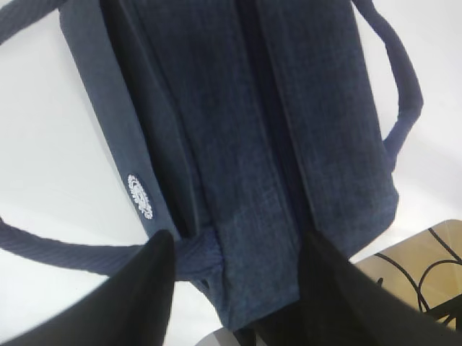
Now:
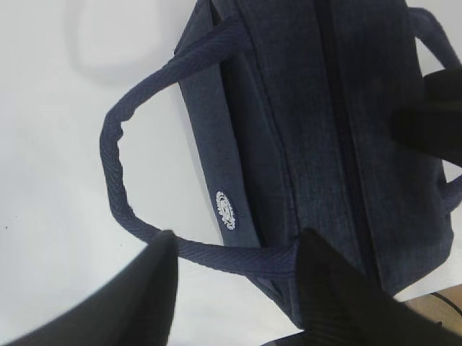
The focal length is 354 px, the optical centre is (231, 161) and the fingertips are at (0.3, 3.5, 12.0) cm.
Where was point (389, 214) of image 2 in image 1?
[331, 182]
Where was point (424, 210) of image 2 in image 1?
[371, 172]
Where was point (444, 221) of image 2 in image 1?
[391, 183]
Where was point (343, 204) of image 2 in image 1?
[270, 174]
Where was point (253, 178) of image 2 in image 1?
[160, 151]
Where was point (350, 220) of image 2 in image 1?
[281, 193]
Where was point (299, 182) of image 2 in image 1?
[205, 151]
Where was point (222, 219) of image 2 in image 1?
[139, 208]
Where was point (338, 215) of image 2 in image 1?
[264, 188]
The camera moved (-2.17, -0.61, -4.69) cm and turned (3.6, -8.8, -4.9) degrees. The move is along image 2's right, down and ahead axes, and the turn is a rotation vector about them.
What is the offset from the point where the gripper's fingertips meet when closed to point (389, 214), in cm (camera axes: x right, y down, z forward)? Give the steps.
Same point in image 1: (331, 182)
Lens distortion: small
Corrected for the turn = (331, 182) rotated by (-3.6, 8.8, 4.9) degrees = (390, 218)
Parallax in y = 218 - 214 = 4 px, too small to triangulate
Depth by eye ≈ 18.9 cm
Right of the camera = (x - centre x) × depth / focal length = (389 - 231) × 18.9 / 354 = 8.4 cm
Down from the camera = (y - centre y) × depth / focal length = (214 - 161) × 18.9 / 354 = 2.8 cm
From the fingertips = (right, down, depth) - fingertips = (8.4, 2.8, 18.9) - (0.3, 3.5, 12.0) = (8.1, -0.7, 6.9) cm
If I closed now, would that point be between the fingertips? no
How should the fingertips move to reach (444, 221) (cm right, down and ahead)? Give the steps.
Same point in image 1: (391, 183)
Lens distortion: small, but the parallax is too slight for a reliable depth
Depth by eye ≈ 19.6 cm
Right of the camera = (x - centre x) × depth / focal length = (444 - 231) × 19.6 / 354 = 11.8 cm
Down from the camera = (y - centre y) × depth / focal length = (221 - 161) × 19.6 / 354 = 3.3 cm
From the fingertips = (right, down, depth) - fingertips = (11.8, 3.3, 19.6) - (0.3, 3.5, 12.0) = (11.5, -0.2, 7.6) cm
If I closed now, would that point be between the fingertips? no
